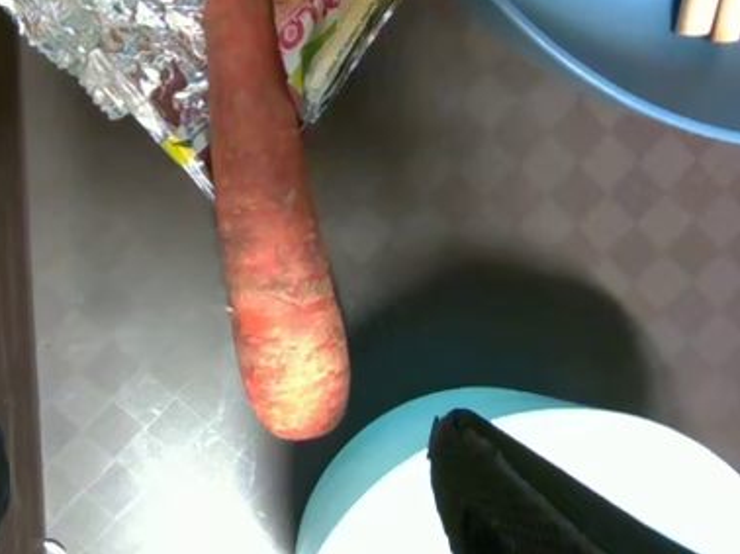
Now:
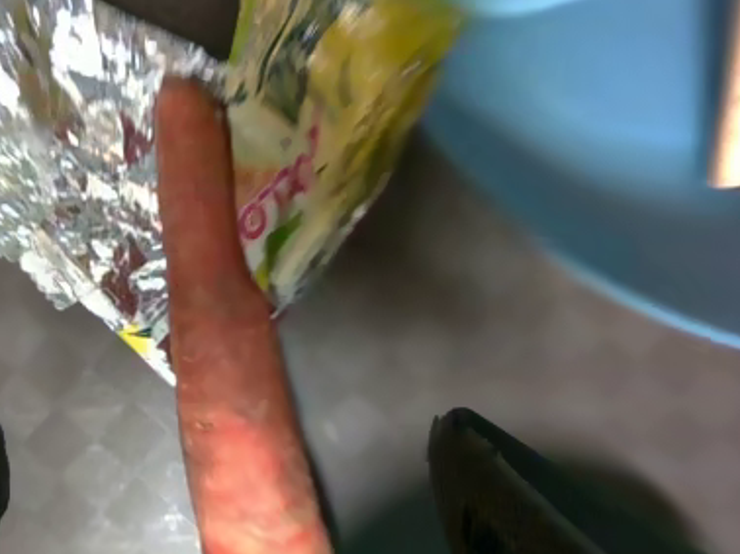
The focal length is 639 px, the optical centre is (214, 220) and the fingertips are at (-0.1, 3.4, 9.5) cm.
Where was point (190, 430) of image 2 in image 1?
[228, 216]
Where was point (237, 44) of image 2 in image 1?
out of view
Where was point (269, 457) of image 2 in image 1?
[296, 236]
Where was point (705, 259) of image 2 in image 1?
[668, 87]
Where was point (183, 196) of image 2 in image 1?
[228, 14]
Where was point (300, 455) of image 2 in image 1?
[320, 246]
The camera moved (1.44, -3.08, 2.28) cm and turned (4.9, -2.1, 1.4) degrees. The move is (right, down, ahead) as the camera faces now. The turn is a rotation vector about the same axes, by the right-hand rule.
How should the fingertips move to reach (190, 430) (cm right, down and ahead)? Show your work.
Match in image 1: (228, 216)
Lens distortion: small
With the camera's turn undone = (228, 216) rotated by (-4.9, 2.1, -1.4) degrees = (252, 270)
Parallax in y = 270 − 430 = -160 px
Pixels from centre = 270 − 220 = 50 px
Depth = (focal length × move down − pixels from centre × move ahead) / parallax = (639 × (-3.08) − 50 × 2.28) / (-160) = (-1968.12 − 114) / (-160) = -2082.12 / (-160) = 13.0 cm
Right of the camera = (x − centre x) × depth / focal length = (190 − 214) × 13.0 / 639 = -0.5 cm
Down from the camera = (y − centre y) × depth / focal length = (430 − 220) × 13.0 / 639 = 4.3 cm
From the fingertips = (right, down, depth) − fingertips = (-0.5, 4.3, 13.0) − (-0.1, 3.4, 9.5) = (-0.4, 0.9, 3.5) cm
If I closed now, would that point be between the fingertips? no
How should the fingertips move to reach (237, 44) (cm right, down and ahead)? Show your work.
Match in image 1: out of view, so can't triangulate
Estimated depth ≈ 13.2 cm
Right of the camera = (x − centre x) × depth / focal length = (237 − 214) × 13.2 / 639 = 0.5 cm
Down from the camera = (y − centre y) × depth / focal length = (44 − 220) × 13.2 / 639 = -3.6 cm
From the fingertips = (right, down, depth) − fingertips = (0.5, -3.6, 13.2) − (-0.1, 3.4, 9.5) = (0.6, -7.0, 3.7) cm
If I closed now, would that point be between the fingertips? no
